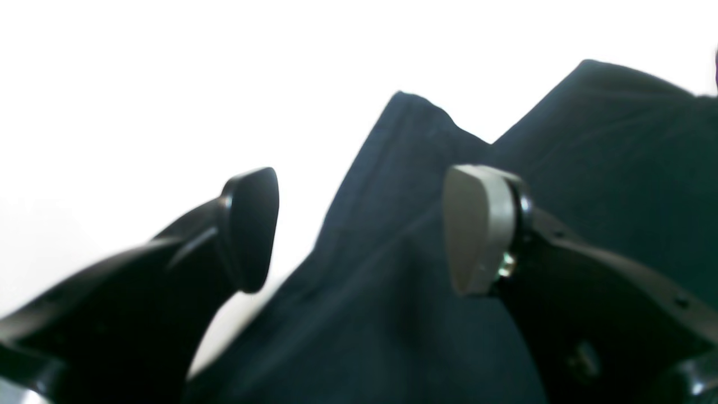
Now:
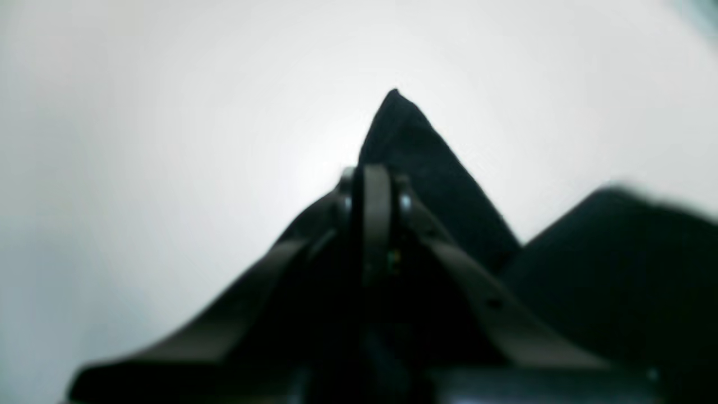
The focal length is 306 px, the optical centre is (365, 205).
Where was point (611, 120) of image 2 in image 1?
[513, 40]
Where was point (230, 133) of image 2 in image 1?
[124, 156]
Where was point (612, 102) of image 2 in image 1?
[512, 20]
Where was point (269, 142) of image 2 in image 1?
[166, 155]
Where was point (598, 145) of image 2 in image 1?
[502, 70]
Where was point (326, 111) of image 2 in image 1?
[216, 108]
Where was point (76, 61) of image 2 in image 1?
out of view
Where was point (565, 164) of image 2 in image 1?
[471, 98]
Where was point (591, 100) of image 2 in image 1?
[489, 24]
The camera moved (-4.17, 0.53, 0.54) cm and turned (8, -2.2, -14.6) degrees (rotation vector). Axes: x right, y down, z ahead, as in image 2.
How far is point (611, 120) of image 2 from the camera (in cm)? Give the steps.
Same point in image 1: (513, 40)
Lens distortion: small
With the camera's turn undone = (513, 40) rotated by (-8, 2.2, 14.6) degrees = (550, 130)
Disparity in x = 550 - 611 = -61 px
Pixels from centre = 550 - 365 = 185 px
Depth = (focal length * move right - pixels from centre * move ahead) / disparity = (306 * (-4.17) - 185 * 0.54) / (-61) = (-1276.02 - 99.9) / (-61) = -1375.92 / (-61) = 22.6 cm
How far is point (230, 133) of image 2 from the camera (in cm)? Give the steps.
Same point in image 1: (124, 156)
Lens distortion: small
With the camera's turn undone = (124, 156) rotated by (-8, 2.2, 14.6) degrees = (162, 145)
Disparity in x = 162 - 230 = -68 px
Pixels from centre = 162 - 365 = -203 px
Depth = (focal length * move right - pixels from centre * move ahead) / disparity = (306 * (-4.17) - (-203) * 0.54) / (-68) = (-1276.02 - (-109.62)) / (-68) = -1166.4 / (-68) = 17.2 cm
